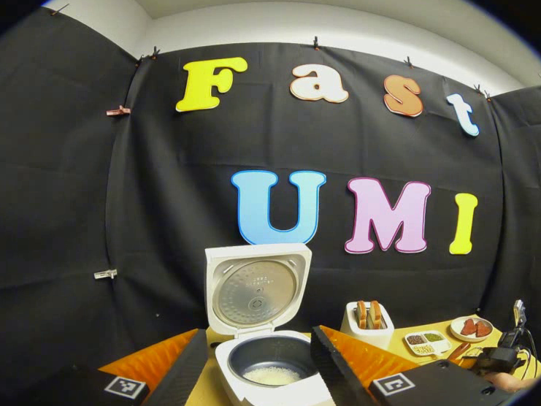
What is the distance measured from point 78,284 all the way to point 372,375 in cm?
88.5

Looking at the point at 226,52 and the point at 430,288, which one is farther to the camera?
the point at 226,52

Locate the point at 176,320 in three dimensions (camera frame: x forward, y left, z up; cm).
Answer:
(79.4, 38.6, -54.7)

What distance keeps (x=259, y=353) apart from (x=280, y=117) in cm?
86.9

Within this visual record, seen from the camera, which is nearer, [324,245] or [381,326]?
[381,326]

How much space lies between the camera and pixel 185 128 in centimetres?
83.5

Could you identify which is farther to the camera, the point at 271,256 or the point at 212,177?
the point at 212,177

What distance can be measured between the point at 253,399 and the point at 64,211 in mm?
790

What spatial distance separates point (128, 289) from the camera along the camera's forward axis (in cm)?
75.7

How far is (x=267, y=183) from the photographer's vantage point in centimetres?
81.7

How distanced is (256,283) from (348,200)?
1.652 ft

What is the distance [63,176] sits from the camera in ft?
1.758

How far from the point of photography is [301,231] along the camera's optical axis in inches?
31.84

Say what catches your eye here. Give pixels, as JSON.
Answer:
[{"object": "white rice cooker", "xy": [274, 402]}]

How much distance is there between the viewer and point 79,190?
2.018ft

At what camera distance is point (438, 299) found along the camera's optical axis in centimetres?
76.4

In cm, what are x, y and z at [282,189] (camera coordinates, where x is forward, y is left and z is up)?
(81.8, -4.4, 5.4)

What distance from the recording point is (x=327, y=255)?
80.1cm
